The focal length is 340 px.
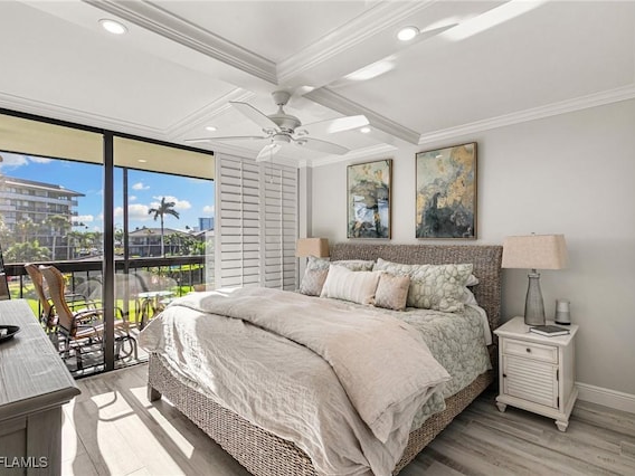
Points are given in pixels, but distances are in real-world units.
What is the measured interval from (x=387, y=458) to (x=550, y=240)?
2007 mm

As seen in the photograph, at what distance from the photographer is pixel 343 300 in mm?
3354

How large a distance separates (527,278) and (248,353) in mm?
2640

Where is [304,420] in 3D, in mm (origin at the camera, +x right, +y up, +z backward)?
(-55, -820, -1546)

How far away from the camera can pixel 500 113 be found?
3.17m

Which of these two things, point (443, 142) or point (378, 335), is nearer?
point (378, 335)

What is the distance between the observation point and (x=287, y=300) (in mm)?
2750

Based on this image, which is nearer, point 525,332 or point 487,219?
point 525,332

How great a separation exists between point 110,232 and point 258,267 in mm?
1821

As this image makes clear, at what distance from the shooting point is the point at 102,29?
6.13 feet

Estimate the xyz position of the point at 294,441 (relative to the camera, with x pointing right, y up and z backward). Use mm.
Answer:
(-105, -956, -1616)

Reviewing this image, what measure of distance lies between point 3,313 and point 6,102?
232 centimetres

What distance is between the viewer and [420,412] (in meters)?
1.96

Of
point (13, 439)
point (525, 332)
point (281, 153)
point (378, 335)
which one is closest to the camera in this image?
point (13, 439)

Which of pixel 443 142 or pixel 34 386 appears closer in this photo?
pixel 34 386

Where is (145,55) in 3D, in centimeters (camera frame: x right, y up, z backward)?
(-112, 120, -230)

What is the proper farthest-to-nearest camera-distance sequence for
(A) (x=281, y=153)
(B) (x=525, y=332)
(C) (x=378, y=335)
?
(A) (x=281, y=153) > (B) (x=525, y=332) > (C) (x=378, y=335)

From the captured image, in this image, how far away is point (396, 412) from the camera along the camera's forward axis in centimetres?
170

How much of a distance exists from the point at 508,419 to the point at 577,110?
2.62m

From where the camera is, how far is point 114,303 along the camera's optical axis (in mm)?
3759

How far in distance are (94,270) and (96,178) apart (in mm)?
1038

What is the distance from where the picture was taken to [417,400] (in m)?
1.83

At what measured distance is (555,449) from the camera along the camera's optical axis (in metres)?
2.23
